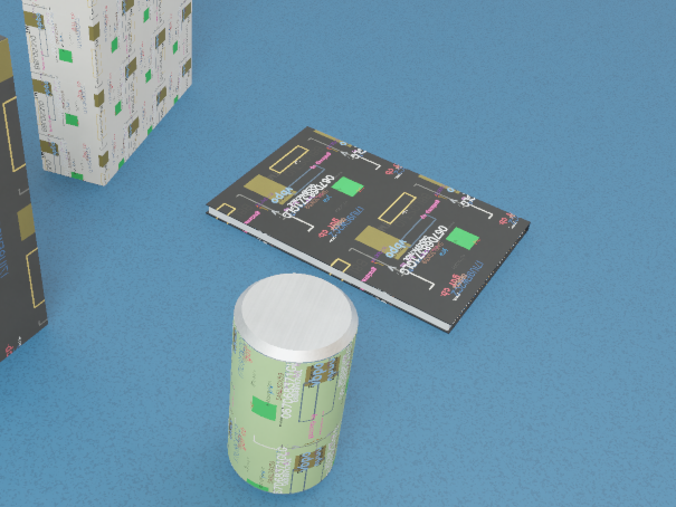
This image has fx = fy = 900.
Operator: Could you estimate how much farther the point at (142,105) is from the camera than the point at (344,350)?
Robot: 30.0 centimetres
Operator: What distance is the can at pixel (288,381) from the camera at?
Robot: 46.2 centimetres
Operator: Could you work out the distance between the point at (275,438) and the can at pixel (288,381)?
Robot: 4.8 centimetres
Operator: What's the straight distance from the book at pixel (373,226) over to the point at (142,105)?
Robot: 22.7 centimetres
Operator: Range to the book at pixel (373,226)?
Robot: 71.7 centimetres
Operator: How far is the point at (66,480) from the point at (594,11)?
Robot: 84.9 centimetres
Operator: Find the real distance, not the image one, between the point at (436,324) and the point at (344,350).
Robot: 19.8 centimetres
Operator: Work out how far the point at (436,324) is from the camera's viewpoint.
Robot: 65.1 centimetres
